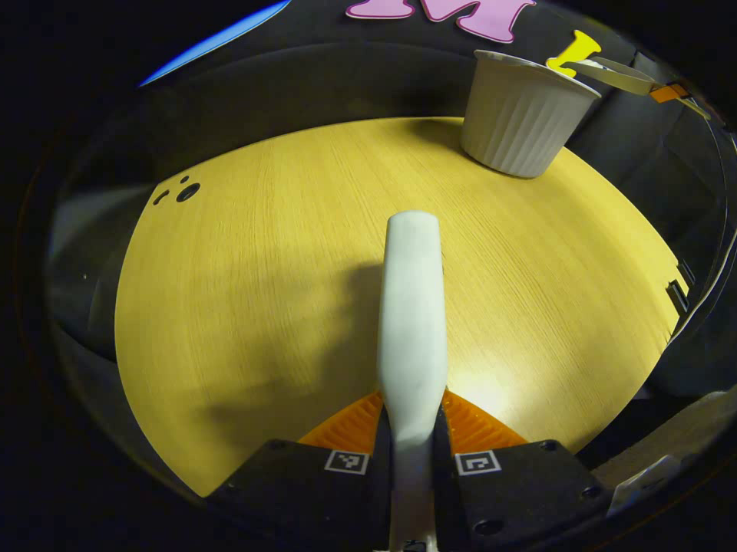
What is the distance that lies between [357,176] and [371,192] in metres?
0.044

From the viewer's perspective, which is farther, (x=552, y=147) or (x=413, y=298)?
(x=552, y=147)

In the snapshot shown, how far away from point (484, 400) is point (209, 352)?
0.911 feet

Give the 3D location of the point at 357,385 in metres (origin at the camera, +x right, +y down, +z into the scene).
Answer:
(-0.013, 0.106, 0.193)

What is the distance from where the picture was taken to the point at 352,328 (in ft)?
0.719

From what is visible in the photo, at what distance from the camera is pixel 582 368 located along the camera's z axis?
0.574ft

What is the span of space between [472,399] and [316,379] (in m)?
0.140

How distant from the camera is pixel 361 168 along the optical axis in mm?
337

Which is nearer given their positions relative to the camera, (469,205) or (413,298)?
(413,298)

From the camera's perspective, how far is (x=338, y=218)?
285 mm

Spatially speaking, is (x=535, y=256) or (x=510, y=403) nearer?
(x=510, y=403)

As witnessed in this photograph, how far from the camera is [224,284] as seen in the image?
24.7cm

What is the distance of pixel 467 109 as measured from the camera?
30.4 cm

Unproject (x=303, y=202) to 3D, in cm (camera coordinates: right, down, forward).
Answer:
(-8.7, -10.8, 30.2)

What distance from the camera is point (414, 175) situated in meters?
0.326

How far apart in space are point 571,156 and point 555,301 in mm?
535

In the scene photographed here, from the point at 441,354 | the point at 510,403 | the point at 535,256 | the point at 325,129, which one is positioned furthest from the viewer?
the point at 325,129

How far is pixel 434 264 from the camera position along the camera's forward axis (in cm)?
13.8

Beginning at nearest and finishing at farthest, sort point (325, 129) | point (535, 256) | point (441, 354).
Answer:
point (441, 354), point (535, 256), point (325, 129)

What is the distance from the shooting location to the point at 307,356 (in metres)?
0.207

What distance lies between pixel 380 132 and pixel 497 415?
0.528m

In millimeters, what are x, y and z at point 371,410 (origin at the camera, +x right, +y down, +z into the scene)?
(-1, 83, 116)

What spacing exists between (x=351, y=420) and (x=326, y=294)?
149mm
